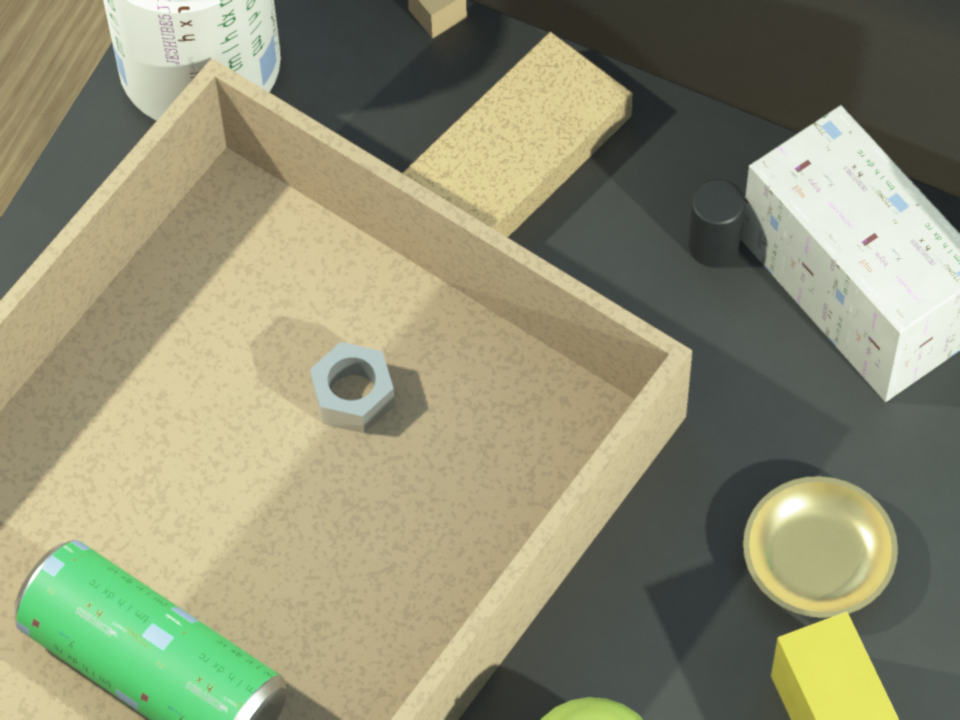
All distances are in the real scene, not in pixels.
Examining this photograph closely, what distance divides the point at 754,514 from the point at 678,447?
6.0 centimetres

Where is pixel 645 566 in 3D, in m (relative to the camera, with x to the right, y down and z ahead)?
(0.084, 0.104, 1.660)

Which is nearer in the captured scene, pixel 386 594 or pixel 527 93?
pixel 386 594

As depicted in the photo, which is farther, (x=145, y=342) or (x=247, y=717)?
(x=145, y=342)

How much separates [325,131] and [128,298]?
0.141m

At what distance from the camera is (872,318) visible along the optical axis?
64.97 inches

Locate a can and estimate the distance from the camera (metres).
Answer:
(140, 642), 1.585 metres

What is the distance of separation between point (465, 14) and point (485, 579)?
337mm

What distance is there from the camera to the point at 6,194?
2804 millimetres

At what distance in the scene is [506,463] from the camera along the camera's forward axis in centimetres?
168.4

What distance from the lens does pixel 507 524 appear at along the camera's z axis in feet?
5.473

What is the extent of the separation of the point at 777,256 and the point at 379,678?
0.306 m

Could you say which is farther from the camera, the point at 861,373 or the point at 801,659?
the point at 861,373

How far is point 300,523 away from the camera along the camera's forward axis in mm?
1670

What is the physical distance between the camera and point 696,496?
167.7 centimetres

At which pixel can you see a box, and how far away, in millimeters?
[858, 250], 1651 millimeters

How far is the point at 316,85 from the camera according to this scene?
179.2 centimetres

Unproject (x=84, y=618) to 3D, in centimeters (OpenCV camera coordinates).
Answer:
(-19.2, 12.5, 159.3)

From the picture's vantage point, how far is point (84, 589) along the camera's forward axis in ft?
5.242
